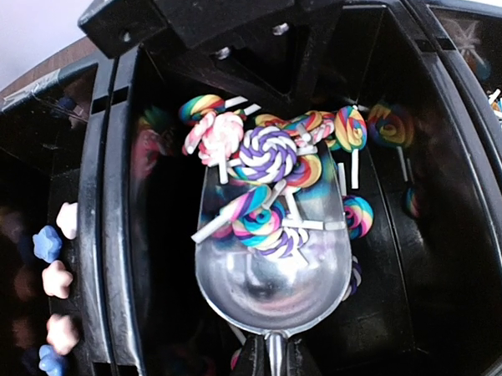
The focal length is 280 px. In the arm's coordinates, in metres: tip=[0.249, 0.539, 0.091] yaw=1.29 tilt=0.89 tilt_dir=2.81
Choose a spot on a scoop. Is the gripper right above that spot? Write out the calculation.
Scoop: at (279, 298)
Where the gripper would land: (276, 346)
Gap right in the image ≈ 0.001 m
Gap up in the image ≈ 0.018 m
Image right, in the arm's axes = (cos(yaw), sin(yaw)) = (cos(1.29), sin(1.29)) = (0.277, 0.961)
Image up, in the arm's axes = (-sin(yaw), cos(yaw)) = (-0.961, 0.277)
Move = gap right × image right + gap up × image up = 0.001 × (0.277, 0.961) + 0.018 × (-0.961, 0.277) = (-0.017, 0.006) m
Target = tip + move = (0.249, 0.539) + (-0.017, 0.006) = (0.232, 0.545) m
Distance to move = √((-0.017)² + 0.006²) = 0.018 m
Lined up (within 0.02 m)? 0.018 < 0.02, so yes
